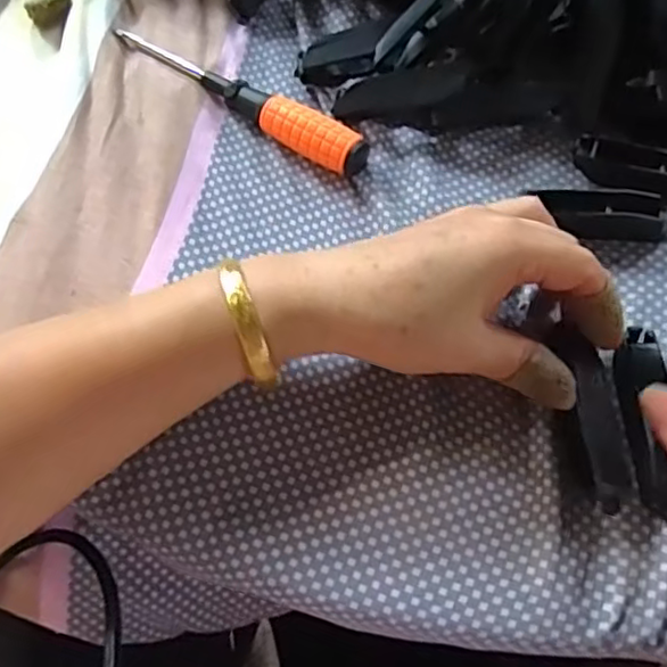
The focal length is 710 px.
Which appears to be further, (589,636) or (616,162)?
(616,162)

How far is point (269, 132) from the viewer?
0.348 meters

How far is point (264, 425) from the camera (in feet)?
0.993

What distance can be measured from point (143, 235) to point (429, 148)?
14.6 cm

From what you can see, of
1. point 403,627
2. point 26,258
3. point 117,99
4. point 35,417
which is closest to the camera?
point 35,417

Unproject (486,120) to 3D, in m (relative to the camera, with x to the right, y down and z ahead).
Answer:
(0.079, -0.110, 0.359)

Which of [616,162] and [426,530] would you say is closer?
[426,530]

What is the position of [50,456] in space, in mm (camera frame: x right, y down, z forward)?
(-102, 44, 264)

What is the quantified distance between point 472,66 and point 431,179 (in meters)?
0.056

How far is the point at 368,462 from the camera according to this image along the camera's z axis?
0.295 metres

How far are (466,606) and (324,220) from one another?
0.586ft

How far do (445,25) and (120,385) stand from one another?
233 millimetres

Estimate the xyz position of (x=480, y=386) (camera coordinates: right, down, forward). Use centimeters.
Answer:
(6.3, 2.2, 30.5)

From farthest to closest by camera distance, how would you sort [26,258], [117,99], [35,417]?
[117,99] > [26,258] > [35,417]

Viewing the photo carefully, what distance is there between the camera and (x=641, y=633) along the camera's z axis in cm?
26.9

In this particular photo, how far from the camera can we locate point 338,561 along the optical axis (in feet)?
0.923

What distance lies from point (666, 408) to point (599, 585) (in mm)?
74

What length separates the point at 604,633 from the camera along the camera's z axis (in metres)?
0.270

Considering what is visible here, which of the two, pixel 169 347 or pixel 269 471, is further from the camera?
pixel 269 471

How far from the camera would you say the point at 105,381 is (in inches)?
9.95

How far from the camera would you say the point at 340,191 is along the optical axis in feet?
1.129

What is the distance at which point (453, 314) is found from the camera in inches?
9.99

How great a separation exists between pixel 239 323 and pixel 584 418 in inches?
5.63
